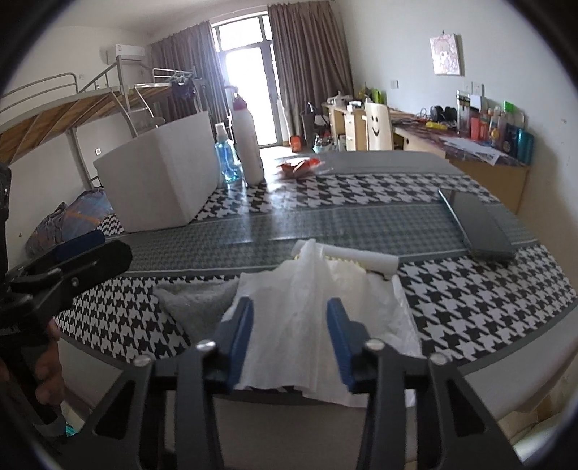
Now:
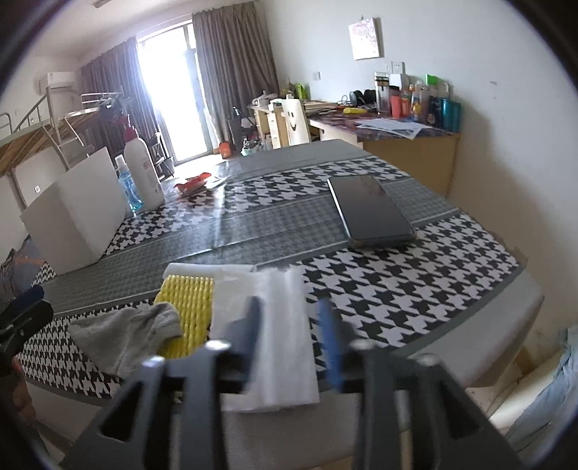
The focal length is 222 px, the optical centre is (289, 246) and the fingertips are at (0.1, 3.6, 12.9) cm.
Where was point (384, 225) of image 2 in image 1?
[494, 241]
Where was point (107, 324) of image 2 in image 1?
[218, 294]
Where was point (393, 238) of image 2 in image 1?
[501, 254]
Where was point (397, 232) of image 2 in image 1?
[502, 249]
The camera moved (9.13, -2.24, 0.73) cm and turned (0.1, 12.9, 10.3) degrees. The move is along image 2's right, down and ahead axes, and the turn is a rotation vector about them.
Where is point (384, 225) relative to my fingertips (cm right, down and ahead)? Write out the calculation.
Same point in image 1: (494, 241)
Lens distortion: too large to triangulate
Depth by eye ≈ 22.1 cm
Right of the camera ≈ 10.2 cm
Down from the camera ≈ -2.2 cm
From the fingertips = (right, down, depth) - fingertips = (10.2, -2.2, 22.1) - (0.1, 3.6, 12.9) = (10.1, -5.8, 9.2) cm
Between the fingers? no
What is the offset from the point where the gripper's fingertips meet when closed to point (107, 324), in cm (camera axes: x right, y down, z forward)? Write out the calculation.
Same point in image 1: (218, 294)
Lens distortion: too large to triangulate
Depth by eye ≈ 16.0 cm
Right of the camera ≈ -18.7 cm
Down from the camera ≈ 8.0 cm
From the fingertips = (right, down, depth) - fingertips = (-18.7, 8.0, 16.0) - (0.1, 3.6, 12.9) = (-18.8, 4.4, 3.1) cm
Between the fingers? no
